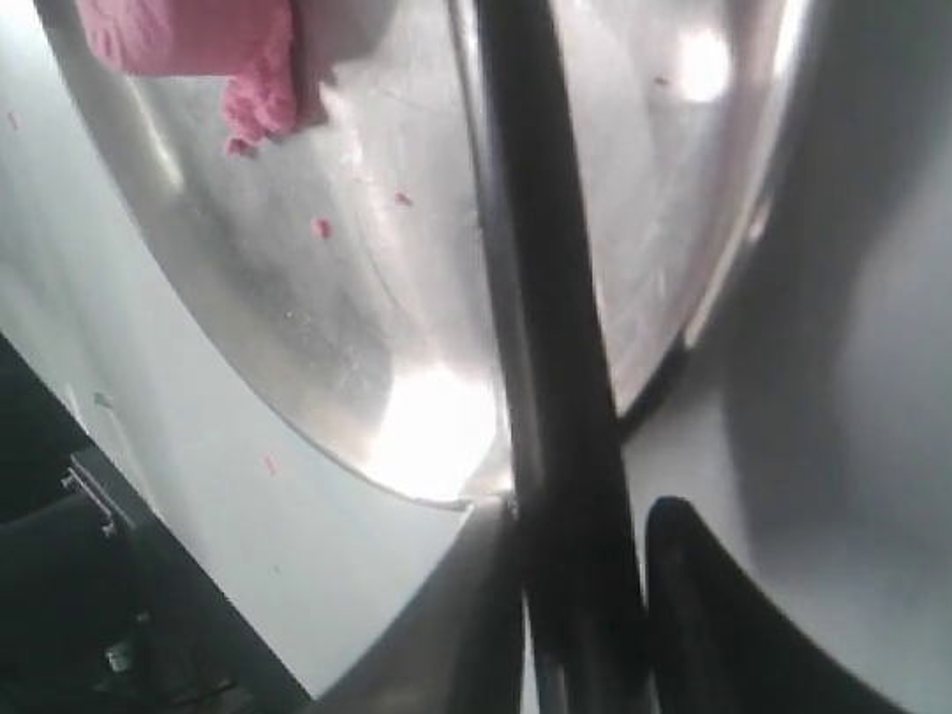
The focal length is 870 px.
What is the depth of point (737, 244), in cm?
10.5
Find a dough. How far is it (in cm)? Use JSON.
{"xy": [185, 37], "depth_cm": 17.0}
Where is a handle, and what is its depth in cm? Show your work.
Position in the image: (575, 531)
Edges: (509, 405), (610, 392)
Apparent size = sqrt((610 - 509)^2 + (405 - 392)^2) = 102 px
Real size: about 1.2 cm
Distance = focal length * real size / apparent size = 870 * 1.2 / 102 = 10.2 cm
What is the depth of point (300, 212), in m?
0.208
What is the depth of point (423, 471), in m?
0.184
